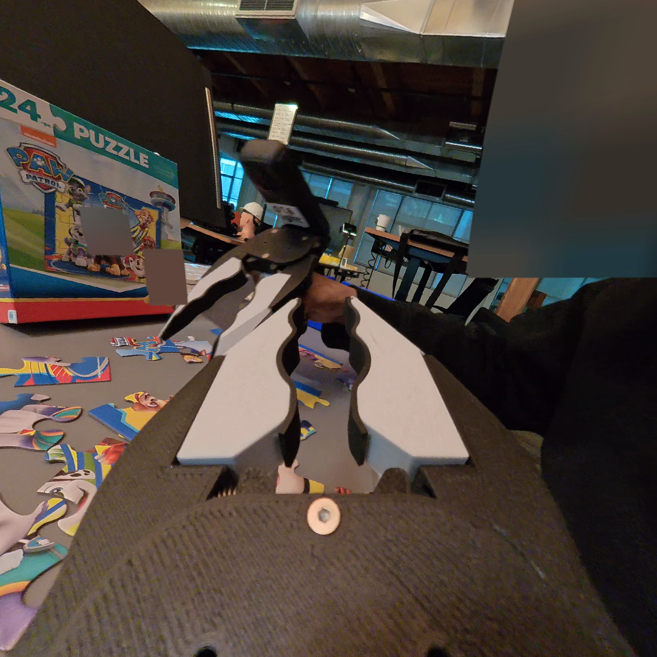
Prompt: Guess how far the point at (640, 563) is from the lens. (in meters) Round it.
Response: Looks like 0.17 meters.

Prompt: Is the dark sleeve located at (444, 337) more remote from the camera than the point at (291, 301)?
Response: yep

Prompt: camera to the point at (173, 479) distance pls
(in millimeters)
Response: About 59 millimeters from the camera.

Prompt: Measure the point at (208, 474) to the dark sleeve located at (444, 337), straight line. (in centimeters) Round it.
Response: Looks like 36 centimeters.

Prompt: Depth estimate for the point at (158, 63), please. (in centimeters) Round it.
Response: I'd say 42 centimeters.

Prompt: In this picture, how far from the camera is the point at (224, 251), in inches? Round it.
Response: 108 inches, roughly.

